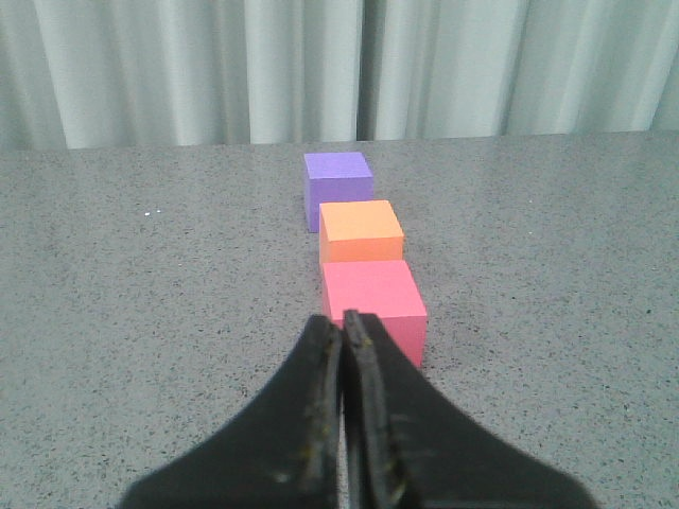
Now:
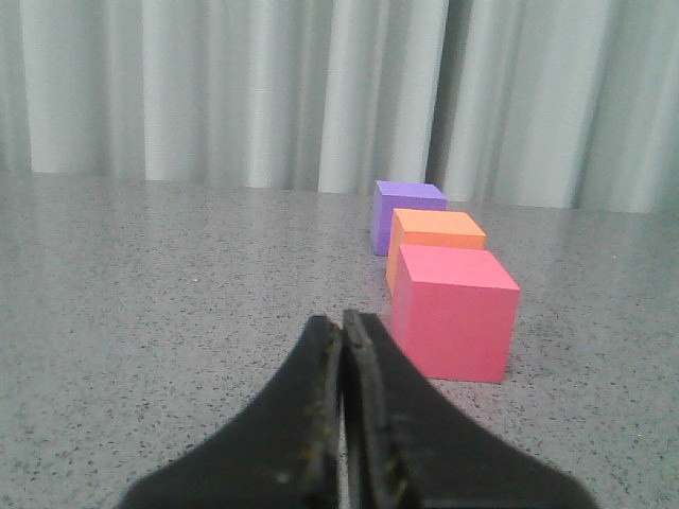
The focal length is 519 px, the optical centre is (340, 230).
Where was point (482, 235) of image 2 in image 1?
[401, 234]
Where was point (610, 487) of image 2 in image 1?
hidden
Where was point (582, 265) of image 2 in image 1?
[501, 218]
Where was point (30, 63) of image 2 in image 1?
out of view
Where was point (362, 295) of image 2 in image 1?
[296, 291]
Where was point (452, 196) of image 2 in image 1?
[385, 134]
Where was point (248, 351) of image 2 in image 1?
[193, 381]
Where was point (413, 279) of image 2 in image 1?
[333, 317]
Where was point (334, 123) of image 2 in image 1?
[258, 73]
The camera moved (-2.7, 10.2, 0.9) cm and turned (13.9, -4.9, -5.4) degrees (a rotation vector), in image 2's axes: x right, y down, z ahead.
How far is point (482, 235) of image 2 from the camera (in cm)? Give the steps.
Match in image 1: (401, 234)
Lens distortion: small
Corrected for the turn = (401, 234) rotated by (-13.9, 4.9, 5.4) degrees = (443, 372)
Parallax in y = 372 - 235 = 137 px
Pixels from centre = 372 - 230 = 142 px
Depth = (focal length · move down - pixels from centre · move ahead) / parallax = (519 · 10.2 - 142 · 0.9) / 137 = (5293.8 - 127.8) / 137 = 5166 / 137 = 37.7 cm
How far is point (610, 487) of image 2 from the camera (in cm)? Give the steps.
Match in image 1: hidden, so can't triangulate
Depth by eye ≈ 23.5 cm
